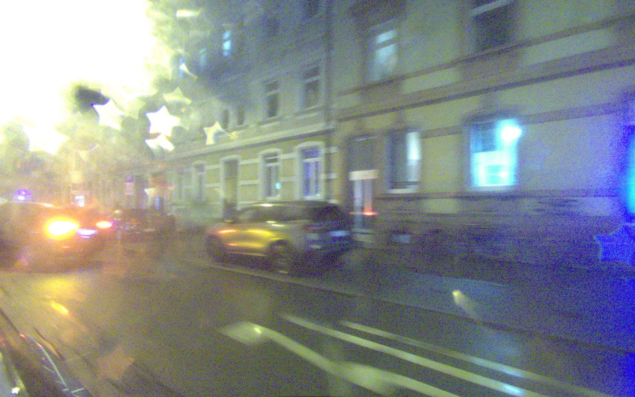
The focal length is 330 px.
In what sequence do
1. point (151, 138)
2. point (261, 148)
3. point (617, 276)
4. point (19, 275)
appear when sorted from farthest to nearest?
1. point (151, 138)
2. point (261, 148)
3. point (19, 275)
4. point (617, 276)

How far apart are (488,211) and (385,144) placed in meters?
3.86

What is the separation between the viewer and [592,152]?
7.58 meters

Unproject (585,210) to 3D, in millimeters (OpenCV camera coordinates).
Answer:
(6322, 288, 7654)

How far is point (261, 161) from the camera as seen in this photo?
15289 millimetres

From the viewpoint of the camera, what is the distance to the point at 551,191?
8016 millimetres

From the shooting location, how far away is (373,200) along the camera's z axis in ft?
37.8

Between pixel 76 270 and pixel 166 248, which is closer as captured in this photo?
pixel 76 270

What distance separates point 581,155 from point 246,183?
1246cm

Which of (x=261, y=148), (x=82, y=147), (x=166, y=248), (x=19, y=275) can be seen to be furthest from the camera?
(x=82, y=147)

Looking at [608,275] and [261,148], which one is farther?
[261,148]

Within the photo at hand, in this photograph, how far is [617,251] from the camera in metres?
7.14

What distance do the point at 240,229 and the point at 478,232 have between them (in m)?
6.35

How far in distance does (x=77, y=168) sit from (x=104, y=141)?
28.8 feet

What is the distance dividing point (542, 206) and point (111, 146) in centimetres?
3033

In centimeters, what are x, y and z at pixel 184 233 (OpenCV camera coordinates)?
(-730, 200, 1872)

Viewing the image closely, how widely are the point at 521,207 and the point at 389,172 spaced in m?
4.02

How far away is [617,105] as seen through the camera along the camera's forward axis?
23.9 ft

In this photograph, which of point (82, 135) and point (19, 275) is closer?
point (19, 275)

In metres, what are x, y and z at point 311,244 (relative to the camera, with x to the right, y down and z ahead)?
(-0.03, 0.97, 6.99)

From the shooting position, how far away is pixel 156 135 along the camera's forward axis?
74.7ft

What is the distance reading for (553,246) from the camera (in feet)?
25.6

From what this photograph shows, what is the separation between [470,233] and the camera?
9027 millimetres
